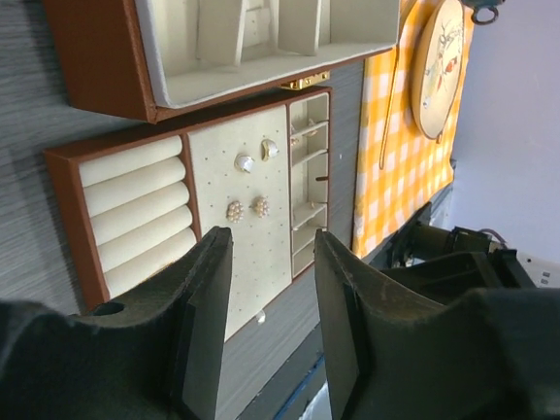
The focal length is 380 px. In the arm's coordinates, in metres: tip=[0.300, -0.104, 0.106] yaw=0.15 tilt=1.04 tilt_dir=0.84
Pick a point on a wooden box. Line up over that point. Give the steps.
Wooden box: pixel (145, 57)
Going straight down, the gripper lands at: (154, 198)
Gap right in the picture ≈ -0.026 m
Gap up in the picture ≈ 0.066 m
Picture right, in the arm's axes = (cos(yaw), sin(yaw)) = (cos(0.15), sin(0.15)) = (0.989, 0.149)
Picture up, in the arm's axes = (-sin(yaw), cos(yaw)) = (-0.149, 0.989)
Move = gap right × picture right + gap up × picture up = -0.026 × (0.989, 0.149) + 0.066 × (-0.149, 0.989) = (-0.036, 0.061) m
Goal = tip + move = (0.300, -0.104) + (-0.036, 0.061) = (0.264, -0.043) m
Distance to move = √((-0.036)² + 0.061²) = 0.071 m
Lined up before the move (within 0.02 m)? 0.071 ≥ 0.02, so no
